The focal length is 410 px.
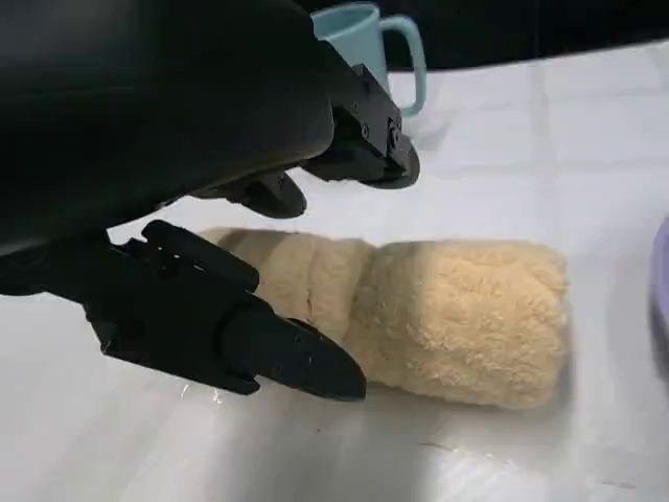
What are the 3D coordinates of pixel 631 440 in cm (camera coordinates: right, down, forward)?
(10.0, 6.5, 14.0)

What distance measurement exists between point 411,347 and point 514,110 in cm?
25.4

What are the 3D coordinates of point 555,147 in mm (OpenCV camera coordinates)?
(143, -70, 270)

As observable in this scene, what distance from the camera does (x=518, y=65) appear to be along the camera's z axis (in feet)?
1.241

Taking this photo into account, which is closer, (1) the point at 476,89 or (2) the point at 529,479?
(2) the point at 529,479

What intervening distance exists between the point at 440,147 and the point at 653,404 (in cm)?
21.5

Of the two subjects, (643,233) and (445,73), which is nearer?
(643,233)

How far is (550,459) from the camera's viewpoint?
142 mm

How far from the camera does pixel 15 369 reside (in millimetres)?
263

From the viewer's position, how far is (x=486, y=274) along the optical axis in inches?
5.58

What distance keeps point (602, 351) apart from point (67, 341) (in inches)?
11.99

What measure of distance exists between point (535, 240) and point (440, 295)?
0.104 metres

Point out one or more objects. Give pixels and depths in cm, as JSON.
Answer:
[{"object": "rolled beige towel", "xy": [438, 314], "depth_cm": 14.0}]

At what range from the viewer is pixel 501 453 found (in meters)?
0.148

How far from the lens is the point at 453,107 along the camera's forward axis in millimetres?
353

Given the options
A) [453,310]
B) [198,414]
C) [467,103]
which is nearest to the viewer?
[453,310]

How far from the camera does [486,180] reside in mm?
266

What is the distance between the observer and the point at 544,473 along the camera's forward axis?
0.459ft
